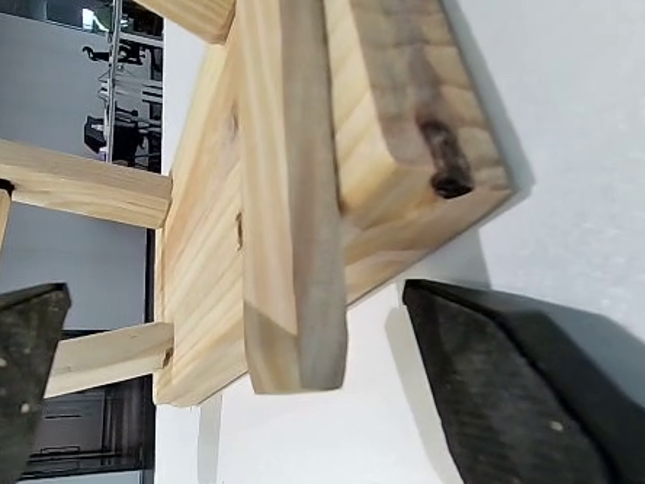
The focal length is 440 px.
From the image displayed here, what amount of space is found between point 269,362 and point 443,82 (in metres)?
0.07

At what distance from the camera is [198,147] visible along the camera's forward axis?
226 millimetres

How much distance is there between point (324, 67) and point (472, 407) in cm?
7.4

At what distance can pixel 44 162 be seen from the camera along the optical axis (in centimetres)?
26.4

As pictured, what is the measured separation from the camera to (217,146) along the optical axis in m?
0.19

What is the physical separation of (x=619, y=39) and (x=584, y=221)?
29 mm

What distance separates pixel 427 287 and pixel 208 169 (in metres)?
0.14

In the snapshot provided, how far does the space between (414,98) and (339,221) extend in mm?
27

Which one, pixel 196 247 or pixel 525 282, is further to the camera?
pixel 196 247

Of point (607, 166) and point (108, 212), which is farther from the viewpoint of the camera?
point (108, 212)

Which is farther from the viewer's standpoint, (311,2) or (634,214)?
(311,2)

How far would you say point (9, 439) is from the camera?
0.07 m

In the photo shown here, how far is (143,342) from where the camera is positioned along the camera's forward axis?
0.23m

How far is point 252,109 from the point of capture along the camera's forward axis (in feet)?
0.36

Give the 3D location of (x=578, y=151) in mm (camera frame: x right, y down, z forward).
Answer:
(43, -15, 83)

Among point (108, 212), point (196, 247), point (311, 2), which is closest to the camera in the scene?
point (311, 2)

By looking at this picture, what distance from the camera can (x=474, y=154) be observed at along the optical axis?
8.9 cm

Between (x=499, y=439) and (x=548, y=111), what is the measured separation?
5.8 centimetres

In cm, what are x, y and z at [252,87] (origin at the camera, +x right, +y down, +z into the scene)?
(-1.8, -3.7, 11.0)

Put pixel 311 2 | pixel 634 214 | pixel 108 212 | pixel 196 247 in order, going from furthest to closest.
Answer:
pixel 108 212 > pixel 196 247 > pixel 311 2 > pixel 634 214

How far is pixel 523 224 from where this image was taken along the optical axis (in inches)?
3.57

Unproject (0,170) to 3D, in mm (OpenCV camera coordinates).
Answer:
(-195, -44, 251)

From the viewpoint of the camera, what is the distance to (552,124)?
0.09 metres
